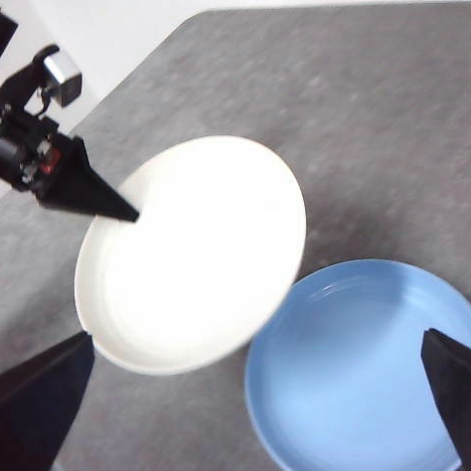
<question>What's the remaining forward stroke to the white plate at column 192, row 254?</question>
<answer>~23.2 centimetres</answer>
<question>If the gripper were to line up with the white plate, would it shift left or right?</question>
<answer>Left</answer>
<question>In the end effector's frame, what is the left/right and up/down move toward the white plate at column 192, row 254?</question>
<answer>Left 5.4 centimetres / down 7.4 centimetres</answer>
